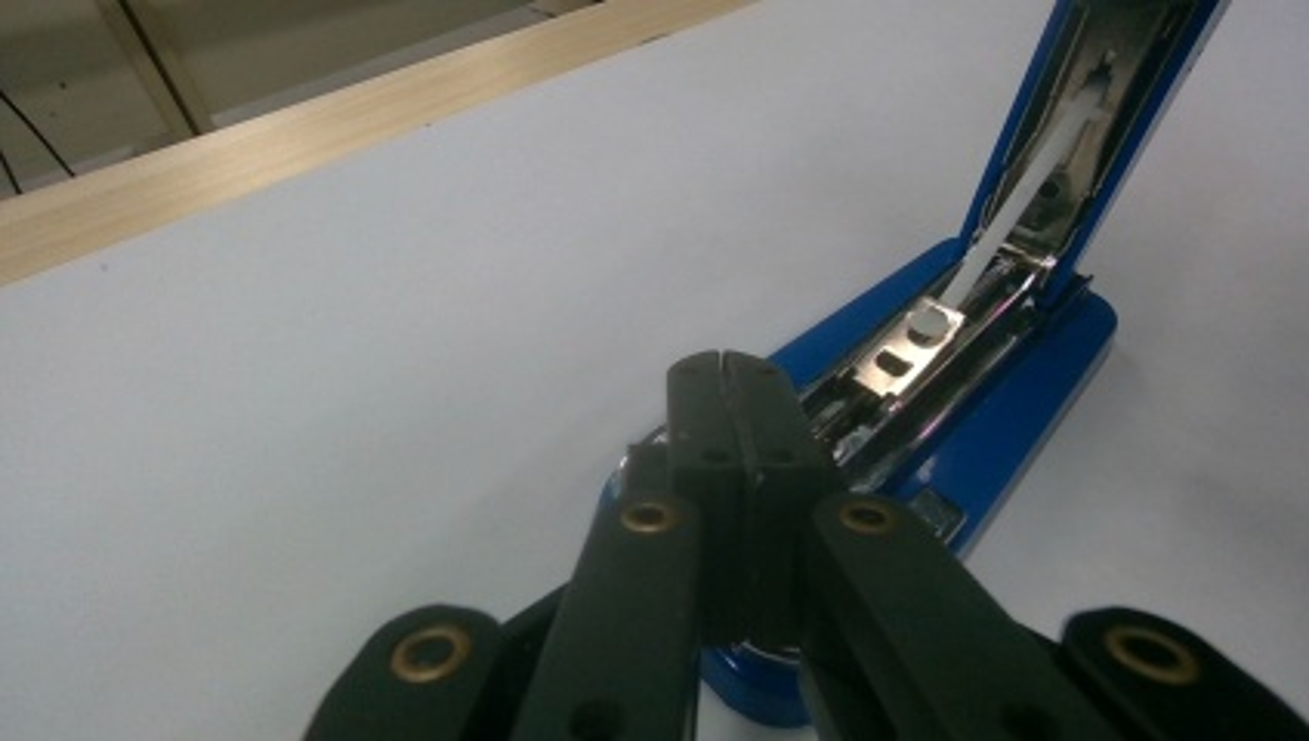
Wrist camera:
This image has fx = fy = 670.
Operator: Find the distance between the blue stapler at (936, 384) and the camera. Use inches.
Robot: Close to 5.1 inches.
